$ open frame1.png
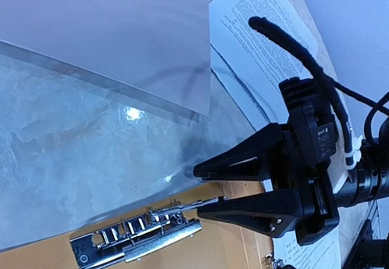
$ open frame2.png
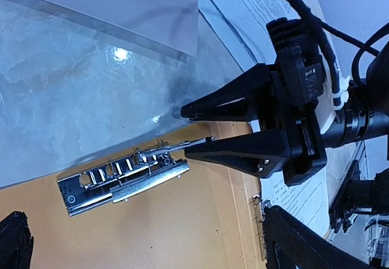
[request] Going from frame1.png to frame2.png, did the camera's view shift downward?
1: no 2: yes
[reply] 2: yes
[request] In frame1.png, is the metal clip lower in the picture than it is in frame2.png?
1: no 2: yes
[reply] 2: yes
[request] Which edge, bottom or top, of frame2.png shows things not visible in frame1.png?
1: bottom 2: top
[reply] 1: bottom
